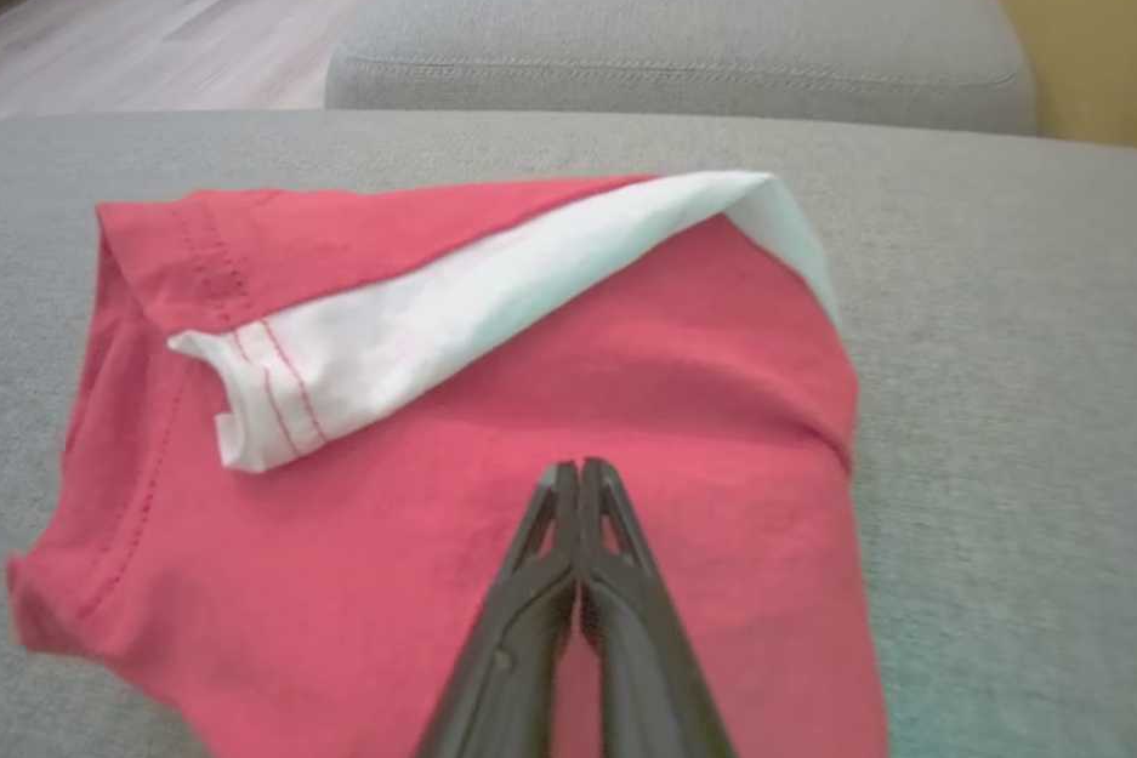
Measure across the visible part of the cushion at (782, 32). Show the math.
True size ≈ 49.9 cm
Opposite edges: (360, 16), (1017, 41)
Apparent size = √((1017 - 360)² + (41 - 16)²) = 657 px
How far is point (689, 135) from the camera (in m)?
0.280
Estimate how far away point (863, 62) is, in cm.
39.3
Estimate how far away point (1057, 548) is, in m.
0.140
